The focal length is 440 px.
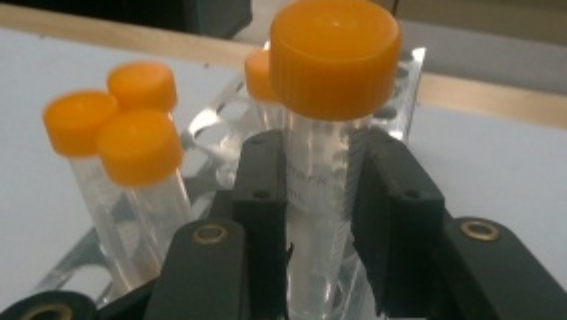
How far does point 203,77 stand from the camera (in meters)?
0.41

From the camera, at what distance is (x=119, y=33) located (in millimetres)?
534

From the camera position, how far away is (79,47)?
459 millimetres

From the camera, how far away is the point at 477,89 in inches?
17.28

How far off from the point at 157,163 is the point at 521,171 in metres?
0.28

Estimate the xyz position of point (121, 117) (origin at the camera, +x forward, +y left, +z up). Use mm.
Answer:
(120, 44, 12)

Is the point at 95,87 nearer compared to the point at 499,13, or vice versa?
the point at 95,87

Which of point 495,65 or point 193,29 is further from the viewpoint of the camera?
point 495,65

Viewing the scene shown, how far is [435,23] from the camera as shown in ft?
4.73

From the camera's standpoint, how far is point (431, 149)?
0.33 m

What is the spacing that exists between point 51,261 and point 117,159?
16.7 centimetres

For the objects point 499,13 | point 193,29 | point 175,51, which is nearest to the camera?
point 175,51

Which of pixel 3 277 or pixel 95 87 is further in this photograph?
pixel 95 87

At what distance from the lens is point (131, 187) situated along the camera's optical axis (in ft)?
0.38

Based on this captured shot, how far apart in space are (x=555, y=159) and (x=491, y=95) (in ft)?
0.41

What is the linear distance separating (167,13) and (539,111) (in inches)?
54.22

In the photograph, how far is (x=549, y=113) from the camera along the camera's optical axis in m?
0.41

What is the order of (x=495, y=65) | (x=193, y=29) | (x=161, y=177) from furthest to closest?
1. (x=495, y=65)
2. (x=193, y=29)
3. (x=161, y=177)

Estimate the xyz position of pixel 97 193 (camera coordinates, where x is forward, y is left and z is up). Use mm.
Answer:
(134, 57, -10)

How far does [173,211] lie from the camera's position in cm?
11.3

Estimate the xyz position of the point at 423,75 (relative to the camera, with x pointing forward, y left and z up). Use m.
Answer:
(0.455, -0.146, 0.089)

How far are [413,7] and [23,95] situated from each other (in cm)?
133.1

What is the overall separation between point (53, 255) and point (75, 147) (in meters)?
0.15
